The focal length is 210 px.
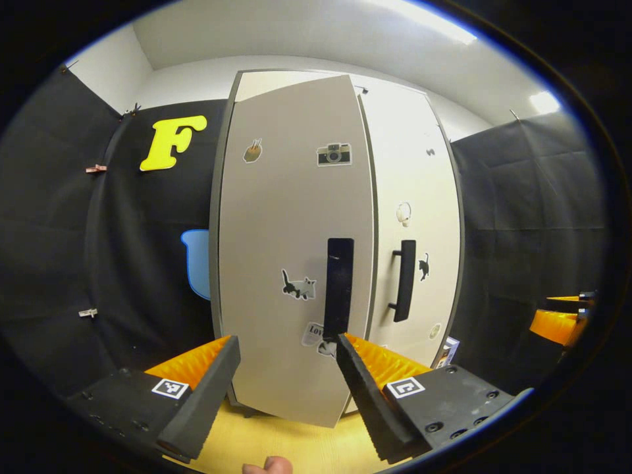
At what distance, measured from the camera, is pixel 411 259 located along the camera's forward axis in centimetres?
23.7

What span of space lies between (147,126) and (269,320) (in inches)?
45.14

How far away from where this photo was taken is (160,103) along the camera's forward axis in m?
0.67

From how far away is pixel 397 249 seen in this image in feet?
0.90

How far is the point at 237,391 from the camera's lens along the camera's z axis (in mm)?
305

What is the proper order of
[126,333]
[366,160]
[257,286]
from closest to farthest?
1. [366,160]
2. [257,286]
3. [126,333]

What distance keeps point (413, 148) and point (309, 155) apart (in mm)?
190

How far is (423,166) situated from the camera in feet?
1.05

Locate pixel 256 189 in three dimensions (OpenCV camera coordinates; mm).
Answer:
(-92, -84, 312)

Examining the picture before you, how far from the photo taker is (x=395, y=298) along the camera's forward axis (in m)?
0.27

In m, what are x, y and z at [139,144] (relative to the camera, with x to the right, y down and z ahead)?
(-0.821, -0.518, 0.643)

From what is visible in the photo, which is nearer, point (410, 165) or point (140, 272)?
point (410, 165)

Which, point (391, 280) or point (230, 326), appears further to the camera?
point (230, 326)

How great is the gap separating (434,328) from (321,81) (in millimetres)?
553

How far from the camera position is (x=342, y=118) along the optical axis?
26.6 centimetres

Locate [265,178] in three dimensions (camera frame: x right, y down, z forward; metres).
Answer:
(-0.076, -0.103, 0.307)

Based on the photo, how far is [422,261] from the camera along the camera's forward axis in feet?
0.98

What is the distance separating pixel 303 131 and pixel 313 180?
98 mm

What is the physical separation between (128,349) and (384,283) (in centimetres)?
105.0

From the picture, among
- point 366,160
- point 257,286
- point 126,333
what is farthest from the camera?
point 126,333

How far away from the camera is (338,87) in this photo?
269 mm

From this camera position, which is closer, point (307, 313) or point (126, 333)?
point (307, 313)

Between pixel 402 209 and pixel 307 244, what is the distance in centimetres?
14.7
